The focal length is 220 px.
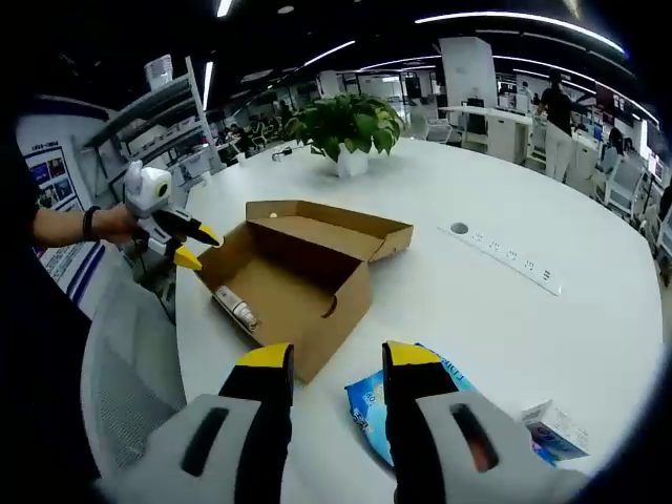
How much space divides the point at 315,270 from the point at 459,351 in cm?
25.1

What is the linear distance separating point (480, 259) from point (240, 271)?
1.544 ft

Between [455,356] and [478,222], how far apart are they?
31.0 centimetres

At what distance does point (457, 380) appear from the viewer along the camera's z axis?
0.561 ft

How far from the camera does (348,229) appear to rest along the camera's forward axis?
0.45 m

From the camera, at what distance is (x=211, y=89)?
3945 mm

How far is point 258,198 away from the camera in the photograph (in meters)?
0.76

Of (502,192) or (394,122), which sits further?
(394,122)

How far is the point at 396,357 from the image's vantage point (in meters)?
0.09

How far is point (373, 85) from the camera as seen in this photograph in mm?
4676

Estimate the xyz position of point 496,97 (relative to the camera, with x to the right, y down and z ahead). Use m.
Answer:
(3.439, -3.269, 2.977)

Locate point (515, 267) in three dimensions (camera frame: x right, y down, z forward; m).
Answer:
(0.313, 0.033, 0.296)

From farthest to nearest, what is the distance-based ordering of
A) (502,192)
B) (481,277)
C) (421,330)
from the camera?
1. (502,192)
2. (481,277)
3. (421,330)

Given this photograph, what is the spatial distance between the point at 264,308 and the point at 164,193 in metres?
0.25

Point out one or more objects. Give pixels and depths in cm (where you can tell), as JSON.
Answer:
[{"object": "box", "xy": [299, 268], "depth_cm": 39.5}, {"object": "potted plant", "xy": [347, 126], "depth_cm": 58.0}, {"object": "small white carton", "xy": [554, 428]}, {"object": "power strip", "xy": [509, 255], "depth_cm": 31.7}]

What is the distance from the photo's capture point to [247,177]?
105.9cm

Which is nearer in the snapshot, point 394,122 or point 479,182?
point 479,182

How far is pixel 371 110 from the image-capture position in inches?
22.46
